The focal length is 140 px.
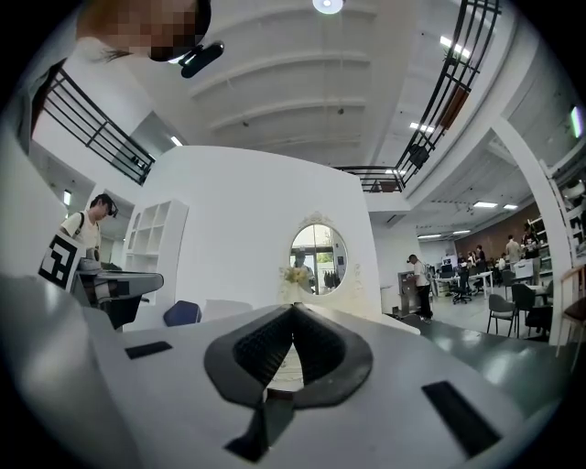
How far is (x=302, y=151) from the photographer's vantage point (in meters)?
5.101

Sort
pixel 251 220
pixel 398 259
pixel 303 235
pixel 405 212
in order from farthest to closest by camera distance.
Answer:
pixel 398 259 → pixel 405 212 → pixel 251 220 → pixel 303 235

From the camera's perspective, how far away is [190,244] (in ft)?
4.157

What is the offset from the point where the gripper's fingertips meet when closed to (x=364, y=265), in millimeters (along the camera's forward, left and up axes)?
(869, -545, -165)

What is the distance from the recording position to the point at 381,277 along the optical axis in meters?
3.440

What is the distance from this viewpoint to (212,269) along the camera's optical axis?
1148mm

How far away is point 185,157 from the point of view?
1805mm

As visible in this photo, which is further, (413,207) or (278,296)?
(413,207)

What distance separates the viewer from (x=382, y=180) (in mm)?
3074

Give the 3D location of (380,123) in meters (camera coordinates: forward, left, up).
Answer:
(3.028, -2.567, 3.373)

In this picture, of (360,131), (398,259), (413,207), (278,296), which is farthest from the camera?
(360,131)

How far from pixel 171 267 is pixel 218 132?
5.258 m

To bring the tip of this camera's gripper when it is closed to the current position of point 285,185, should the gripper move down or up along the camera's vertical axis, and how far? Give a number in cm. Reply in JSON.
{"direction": "up", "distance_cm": 54.3}

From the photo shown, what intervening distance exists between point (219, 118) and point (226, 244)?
507.4cm

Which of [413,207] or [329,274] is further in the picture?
[413,207]

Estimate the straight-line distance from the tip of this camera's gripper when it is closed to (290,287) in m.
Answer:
0.872

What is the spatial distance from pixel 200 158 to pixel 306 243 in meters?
2.037

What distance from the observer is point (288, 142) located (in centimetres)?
469.0

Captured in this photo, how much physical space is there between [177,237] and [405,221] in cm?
534.6

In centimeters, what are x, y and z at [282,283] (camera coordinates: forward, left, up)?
(101.5, 8.8, -35.6)

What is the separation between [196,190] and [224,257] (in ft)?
3.363

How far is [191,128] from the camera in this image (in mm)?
3195

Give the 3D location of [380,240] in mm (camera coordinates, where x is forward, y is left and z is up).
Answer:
(3742, -2576, -117)

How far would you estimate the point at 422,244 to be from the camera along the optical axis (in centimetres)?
394.6

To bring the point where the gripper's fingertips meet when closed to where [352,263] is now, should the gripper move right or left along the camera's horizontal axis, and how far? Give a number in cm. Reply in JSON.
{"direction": "right", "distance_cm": 44.2}

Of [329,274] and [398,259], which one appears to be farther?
[398,259]

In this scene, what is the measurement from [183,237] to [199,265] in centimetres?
42.6
